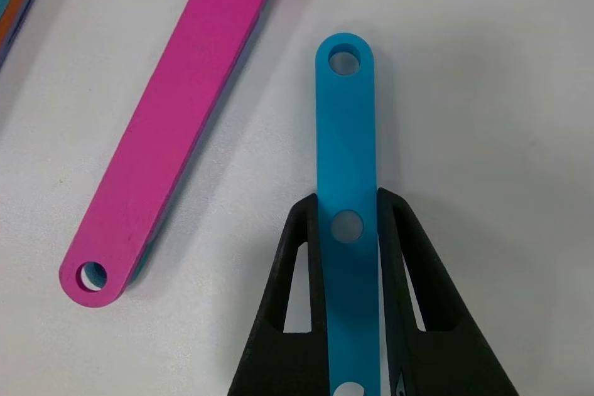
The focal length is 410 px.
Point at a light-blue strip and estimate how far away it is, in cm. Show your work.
Pixel: (346, 137)
Edges: (340, 33), (358, 386)
Apparent size = sqrt((358 - 340)**2 + (386 - 33)**2) = 353 px
Actual size ~ 10.8 cm
Distance from the camera = focal length * actual size / apparent size = 410 * 10.8 / 353 = 12.5 cm
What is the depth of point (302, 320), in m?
0.133
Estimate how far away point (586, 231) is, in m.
0.134
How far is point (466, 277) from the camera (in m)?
0.133
